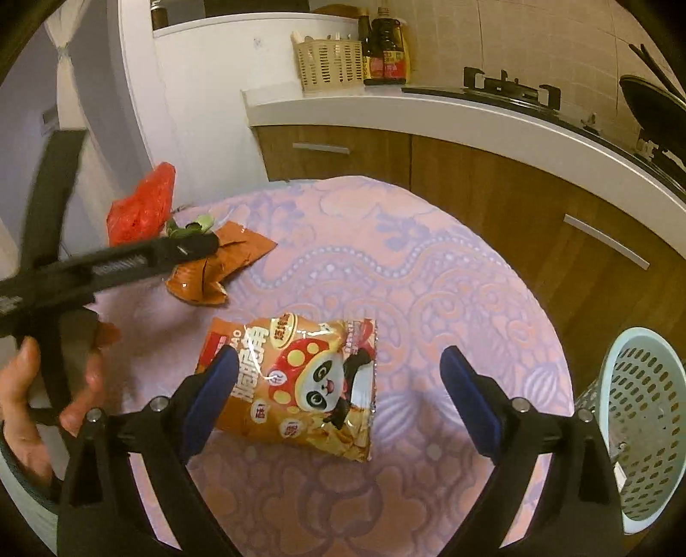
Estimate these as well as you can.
depth to the panda-printed snack bag at pixel (299, 381) (centimeters): 14
further back: the point at (454, 337) or the kitchen counter at pixel (472, 112): kitchen counter at pixel (472, 112)
distance from camera to the point at (199, 474) (centimeters): 11
the point at (365, 69) z distance from camera (centimeters): 56
farther target (the point at (388, 481), the point at (509, 177)): point at (509, 177)
the point at (332, 203) depth from viewpoint (centimeters): 29
camera depth of the point at (303, 319) (centimeters): 16
